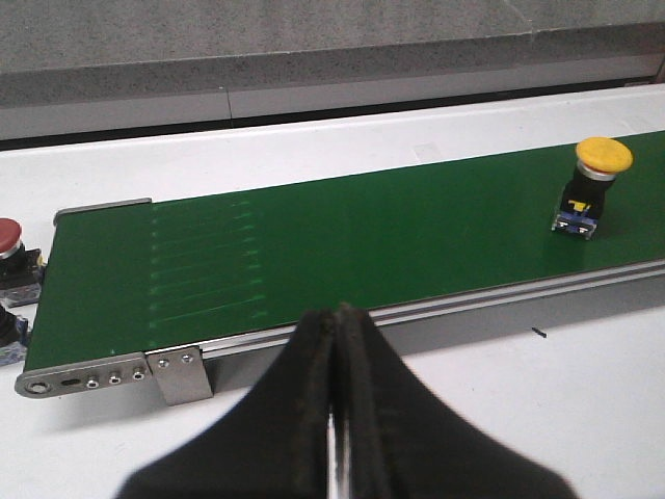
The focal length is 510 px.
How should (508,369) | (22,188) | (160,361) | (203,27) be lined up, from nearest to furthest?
1. (160,361)
2. (508,369)
3. (22,188)
4. (203,27)

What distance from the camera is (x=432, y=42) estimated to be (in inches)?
23.54

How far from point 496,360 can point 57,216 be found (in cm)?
37.9

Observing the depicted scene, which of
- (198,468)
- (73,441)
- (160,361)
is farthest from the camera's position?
(73,441)

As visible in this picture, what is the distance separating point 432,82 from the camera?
2.122ft

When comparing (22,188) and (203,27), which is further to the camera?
(203,27)

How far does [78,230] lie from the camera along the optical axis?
0.415 metres

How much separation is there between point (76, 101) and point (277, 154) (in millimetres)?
232

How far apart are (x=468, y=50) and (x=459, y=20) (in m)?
0.046

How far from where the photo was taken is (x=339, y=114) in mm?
661

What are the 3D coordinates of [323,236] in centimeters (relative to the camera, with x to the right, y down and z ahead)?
(-0.8, 0.8, 41.3)

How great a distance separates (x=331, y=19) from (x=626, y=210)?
0.402 meters

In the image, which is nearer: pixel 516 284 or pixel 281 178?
pixel 516 284

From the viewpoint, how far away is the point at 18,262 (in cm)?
42.0

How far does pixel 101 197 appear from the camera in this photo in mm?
547

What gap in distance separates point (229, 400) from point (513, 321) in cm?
24.4

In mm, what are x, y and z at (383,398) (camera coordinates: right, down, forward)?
(8, 27, 79)

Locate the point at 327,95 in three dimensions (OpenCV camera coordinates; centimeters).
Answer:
(-0.7, -16.3, 63.4)

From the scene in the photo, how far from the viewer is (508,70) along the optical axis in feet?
2.144

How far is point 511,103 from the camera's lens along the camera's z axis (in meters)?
0.680

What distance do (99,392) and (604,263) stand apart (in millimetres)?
396

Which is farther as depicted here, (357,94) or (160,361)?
(357,94)

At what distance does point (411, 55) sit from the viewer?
60.7cm
